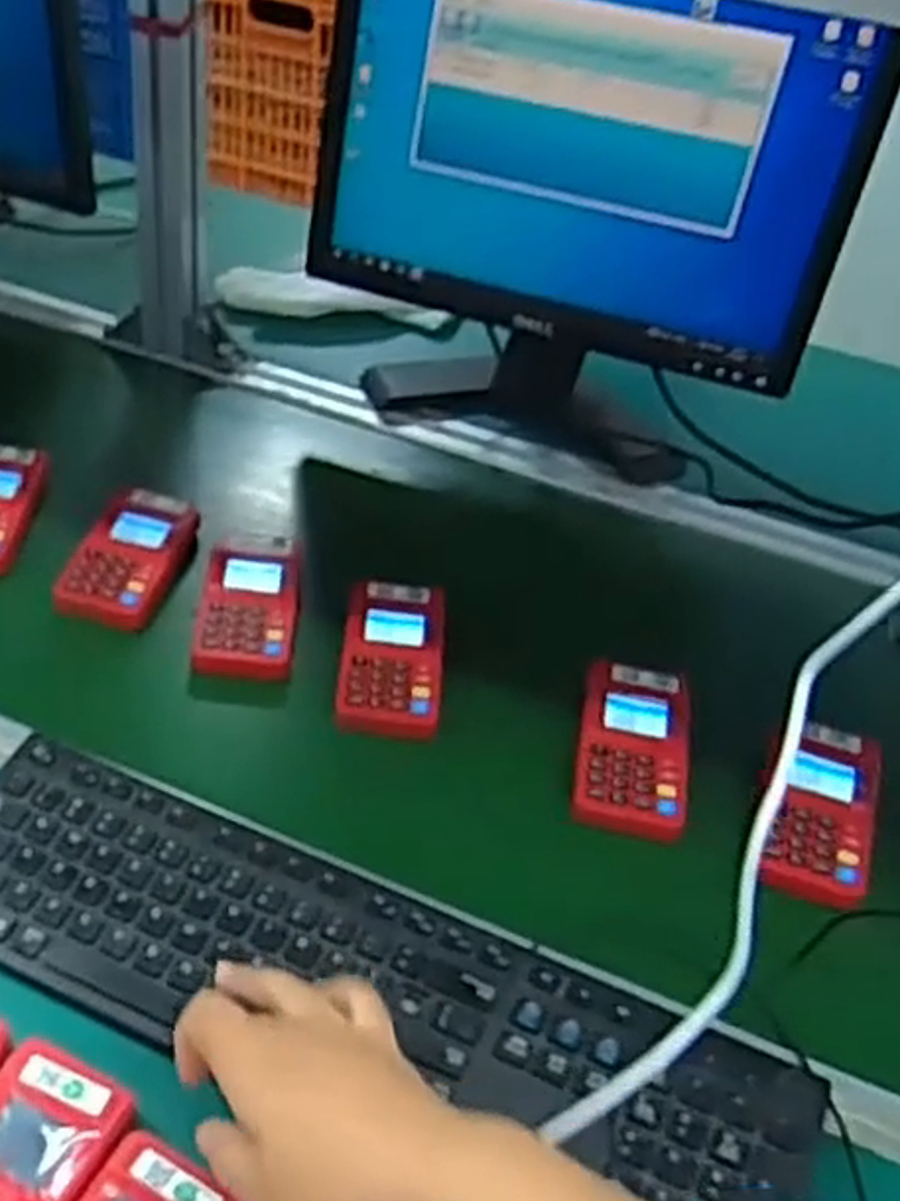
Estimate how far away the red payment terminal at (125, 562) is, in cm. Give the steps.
Opposite edges: (171, 497), (90, 623)
Real size ≈ 9.8 cm
Size in the image = sqrt((171 - 90)^2 + (623 - 497)^2) = 150 px
Focal length ≈ 1260 px
Depth = focal length * real size / size in the image = 1260 * 9.8 / 150 = 82.3 cm
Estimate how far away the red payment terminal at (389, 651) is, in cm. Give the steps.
Opposite edges: (389, 583), (389, 738)
Real size ≈ 9.5 cm
Size in the image = 738 - 583 = 155 px
Depth = focal length * real size / size in the image = 1260 * 9.5 / 155 = 77.2 cm
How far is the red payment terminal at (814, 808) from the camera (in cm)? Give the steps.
Opposite edges: (858, 736), (808, 902)
Real size ≈ 9.9 cm
Size in the image = sqrt((858 - 808)^2 + (902 - 736)^2) = 173 px
Depth = focal length * real size / size in the image = 1260 * 9.9 / 173 = 72.1 cm
